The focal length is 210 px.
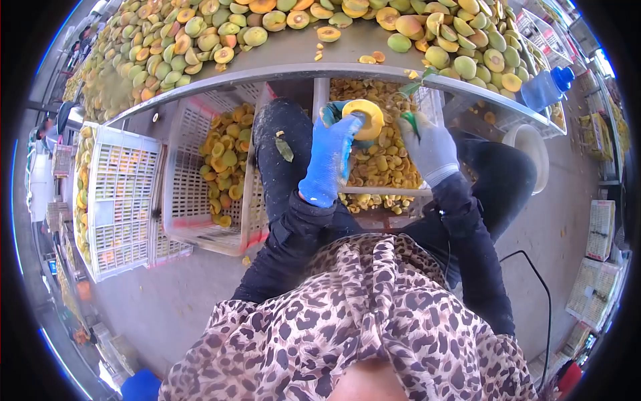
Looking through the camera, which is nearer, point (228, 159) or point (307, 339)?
point (307, 339)

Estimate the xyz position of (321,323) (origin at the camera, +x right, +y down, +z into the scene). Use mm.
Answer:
(-4, 112, 159)

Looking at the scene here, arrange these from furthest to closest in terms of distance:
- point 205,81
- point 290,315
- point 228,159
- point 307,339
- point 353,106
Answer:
point 228,159
point 205,81
point 353,106
point 290,315
point 307,339

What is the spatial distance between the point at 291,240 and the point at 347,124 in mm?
170

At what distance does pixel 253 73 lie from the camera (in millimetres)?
351

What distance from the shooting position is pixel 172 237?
0.518 metres

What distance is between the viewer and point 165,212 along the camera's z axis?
52.6cm

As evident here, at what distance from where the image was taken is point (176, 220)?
587 mm

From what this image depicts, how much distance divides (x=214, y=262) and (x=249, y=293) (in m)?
0.698

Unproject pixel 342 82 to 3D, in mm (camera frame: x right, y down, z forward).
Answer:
(68, -451, 717)

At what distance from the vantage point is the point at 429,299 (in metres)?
0.170

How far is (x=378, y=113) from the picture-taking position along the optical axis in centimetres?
26.4

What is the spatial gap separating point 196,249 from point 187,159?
1.493ft

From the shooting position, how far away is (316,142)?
0.895 ft

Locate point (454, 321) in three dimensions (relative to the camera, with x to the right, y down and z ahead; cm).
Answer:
(12.7, 12.1, 14.4)

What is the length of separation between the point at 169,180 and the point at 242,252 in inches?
14.40

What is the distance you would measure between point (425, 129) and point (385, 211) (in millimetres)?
538

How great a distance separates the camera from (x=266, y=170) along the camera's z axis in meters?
0.386

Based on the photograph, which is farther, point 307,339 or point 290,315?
point 290,315

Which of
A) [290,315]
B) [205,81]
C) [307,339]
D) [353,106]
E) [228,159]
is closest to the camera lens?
[307,339]

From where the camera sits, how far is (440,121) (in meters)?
0.454

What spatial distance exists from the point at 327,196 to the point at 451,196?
0.170 metres
